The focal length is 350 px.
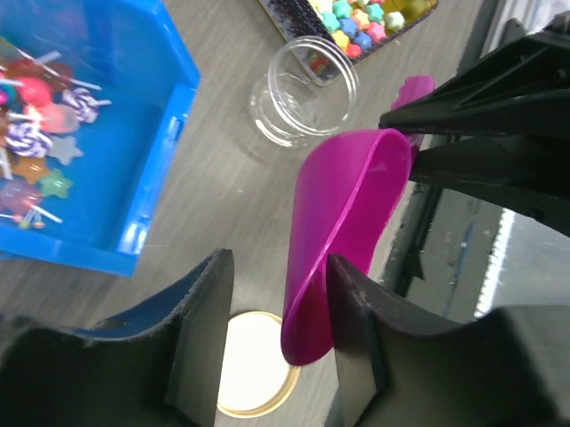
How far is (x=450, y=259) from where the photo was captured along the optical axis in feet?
1.364

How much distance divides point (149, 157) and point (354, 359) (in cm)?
19.6

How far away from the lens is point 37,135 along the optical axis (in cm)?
24.1

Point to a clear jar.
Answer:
(303, 89)

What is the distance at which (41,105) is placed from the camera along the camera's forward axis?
0.244 m

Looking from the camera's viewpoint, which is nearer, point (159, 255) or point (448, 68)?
point (159, 255)

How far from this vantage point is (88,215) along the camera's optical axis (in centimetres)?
26.0

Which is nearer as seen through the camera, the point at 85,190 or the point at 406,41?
the point at 85,190

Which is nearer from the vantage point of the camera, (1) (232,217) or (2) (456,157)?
(2) (456,157)

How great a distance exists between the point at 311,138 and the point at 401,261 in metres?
0.178

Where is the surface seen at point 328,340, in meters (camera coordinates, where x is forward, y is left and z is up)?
(0.137, -0.017, -0.049)

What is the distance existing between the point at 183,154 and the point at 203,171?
0.071ft

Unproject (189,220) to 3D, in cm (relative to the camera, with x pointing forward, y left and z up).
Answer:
(29.4, 8.1, -0.4)

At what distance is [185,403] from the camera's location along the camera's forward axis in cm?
7.9

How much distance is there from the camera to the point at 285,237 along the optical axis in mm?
330

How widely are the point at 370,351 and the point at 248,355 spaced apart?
9.66 inches

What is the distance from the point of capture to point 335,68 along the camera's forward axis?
1.107ft

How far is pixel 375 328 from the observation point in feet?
0.241
